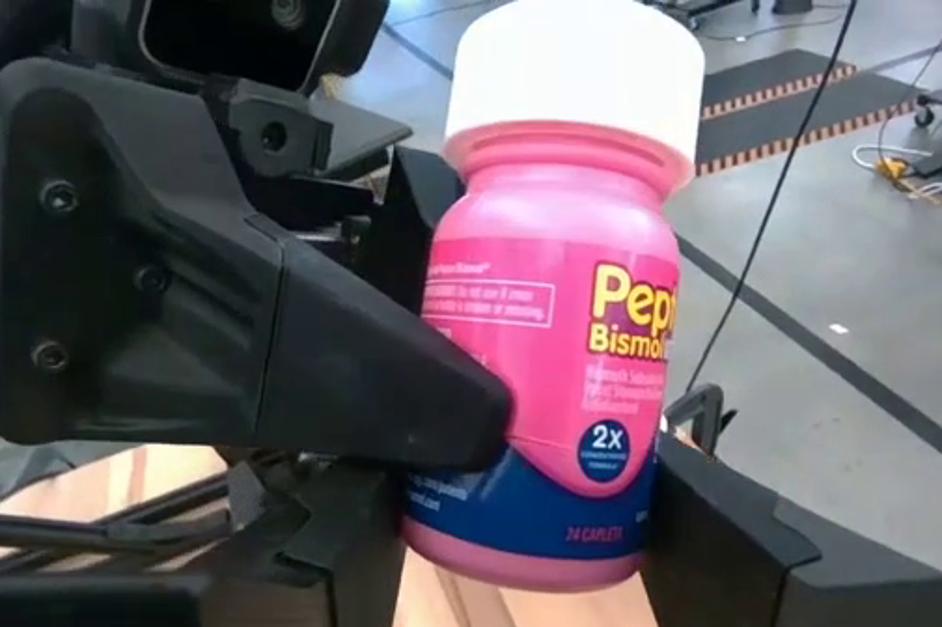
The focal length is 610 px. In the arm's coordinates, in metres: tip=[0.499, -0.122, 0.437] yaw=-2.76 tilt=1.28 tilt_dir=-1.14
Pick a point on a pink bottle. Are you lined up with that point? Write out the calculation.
Pink bottle: pixel (573, 109)
Where the gripper would land, going straight down: (521, 441)
Gap right in the picture ≈ 0.013 m
Gap up in the picture ≈ 0.006 m
Picture right, in the arm's axes = (cos(yaw), sin(yaw)) = (cos(-2.76), sin(-2.76)) = (-0.928, -0.372)
Picture up, in the arm's axes = (-sin(yaw), cos(yaw)) = (0.372, -0.928)
Move = gap right · picture right + gap up · picture up = 0.013 · (-0.928, -0.372) + 0.006 · (0.372, -0.928) = (-0.010, -0.010) m
Target = tip + move = (0.499, -0.122) + (-0.010, -0.010) = (0.489, -0.132) m
Distance to move = √((-0.010)² + (-0.010)²) = 0.014 m
Lined up (within 0.02 m)? 0.014 < 0.02, so yes
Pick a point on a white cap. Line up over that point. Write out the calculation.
White cap: pixel (586, 62)
Where the gripper would land, going straight down: (521, 441)
Gap right in the picture ≈ 0.015 m
Gap up in the picture ≈ 0.011 m
Picture right, in the arm's axes = (cos(yaw), sin(yaw)) = (cos(-2.76), sin(-2.76)) = (-0.928, -0.372)
Picture up, in the arm's axes = (-sin(yaw), cos(yaw)) = (0.372, -0.928)
Move = gap right · picture right + gap up · picture up = 0.015 · (-0.928, -0.372) + 0.011 · (0.372, -0.928) = (-0.010, -0.016) m
Target = tip + move = (0.499, -0.122) + (-0.010, -0.016) = (0.489, -0.138) m
Distance to move = √((-0.010)² + (-0.016)²) = 0.019 m
Already lined up (within 0.02 m)? 0.019 < 0.02, so yes
